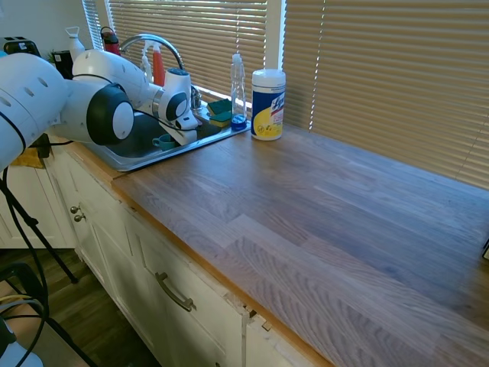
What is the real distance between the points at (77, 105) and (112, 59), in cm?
13.6
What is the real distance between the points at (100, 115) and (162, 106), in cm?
39.9
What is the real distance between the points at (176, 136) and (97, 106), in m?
0.58
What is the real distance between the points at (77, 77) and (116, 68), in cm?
7.2
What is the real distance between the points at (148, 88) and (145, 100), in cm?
2.9
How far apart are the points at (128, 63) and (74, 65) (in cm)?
10.2
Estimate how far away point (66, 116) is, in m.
0.51
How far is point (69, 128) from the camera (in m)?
0.52
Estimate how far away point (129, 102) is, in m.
0.55
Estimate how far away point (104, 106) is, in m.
0.50
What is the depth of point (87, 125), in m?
0.51
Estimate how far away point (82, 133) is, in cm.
52.0
